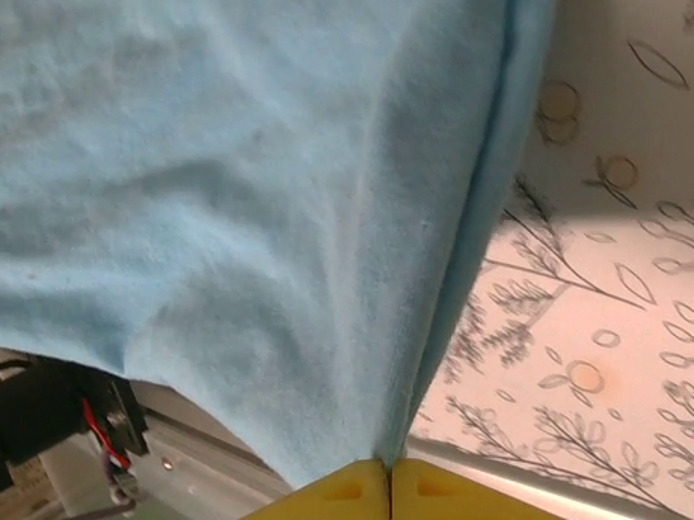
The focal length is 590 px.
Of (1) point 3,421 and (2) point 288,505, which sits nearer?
(2) point 288,505

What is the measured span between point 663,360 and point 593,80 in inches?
2.57

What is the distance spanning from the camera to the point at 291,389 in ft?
0.578

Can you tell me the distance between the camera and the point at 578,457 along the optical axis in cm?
15.8

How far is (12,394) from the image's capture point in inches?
16.83

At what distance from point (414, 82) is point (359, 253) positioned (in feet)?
0.123

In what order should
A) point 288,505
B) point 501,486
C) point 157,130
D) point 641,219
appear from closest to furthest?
point 288,505, point 641,219, point 501,486, point 157,130

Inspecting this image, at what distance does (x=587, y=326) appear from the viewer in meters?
0.141

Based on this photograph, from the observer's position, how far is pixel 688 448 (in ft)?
0.439

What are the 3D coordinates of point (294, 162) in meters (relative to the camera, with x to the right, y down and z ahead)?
(-0.015, -0.029, 0.176)

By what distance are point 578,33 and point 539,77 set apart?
1.1 centimetres

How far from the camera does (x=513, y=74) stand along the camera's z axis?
0.119 m

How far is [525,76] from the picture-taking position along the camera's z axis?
0.119 metres

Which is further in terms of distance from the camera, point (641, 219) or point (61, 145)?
point (61, 145)

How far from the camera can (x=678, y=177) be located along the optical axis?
11.4 cm

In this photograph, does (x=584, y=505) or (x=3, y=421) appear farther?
(x=3, y=421)

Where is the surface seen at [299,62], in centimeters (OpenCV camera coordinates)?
(-1.3, -5.5, 16.6)

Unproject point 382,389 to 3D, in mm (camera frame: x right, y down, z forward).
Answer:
(7, 24, 107)

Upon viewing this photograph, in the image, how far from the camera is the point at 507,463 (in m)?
0.179

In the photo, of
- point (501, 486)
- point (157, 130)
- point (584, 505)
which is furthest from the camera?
point (157, 130)

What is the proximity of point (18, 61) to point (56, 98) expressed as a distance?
3.3cm

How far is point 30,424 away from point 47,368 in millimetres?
42

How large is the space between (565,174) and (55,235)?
209 millimetres
